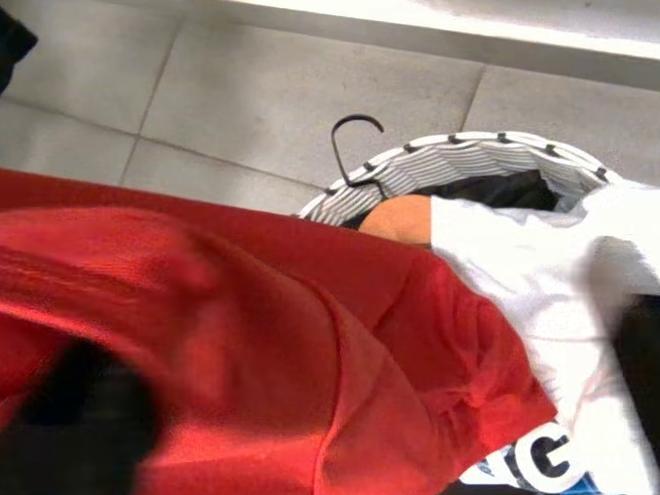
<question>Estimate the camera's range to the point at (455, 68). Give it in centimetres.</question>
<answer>about 82.0 centimetres</answer>
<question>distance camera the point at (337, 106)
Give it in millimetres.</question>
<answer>about 908 millimetres</answer>
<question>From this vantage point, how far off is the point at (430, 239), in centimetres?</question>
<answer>about 44.7 centimetres</answer>
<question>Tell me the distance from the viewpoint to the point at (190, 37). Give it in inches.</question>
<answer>about 43.0 inches</answer>
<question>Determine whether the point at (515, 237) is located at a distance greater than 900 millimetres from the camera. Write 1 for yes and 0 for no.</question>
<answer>0</answer>
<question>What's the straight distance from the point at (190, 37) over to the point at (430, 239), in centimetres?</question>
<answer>about 82.3 centimetres</answer>
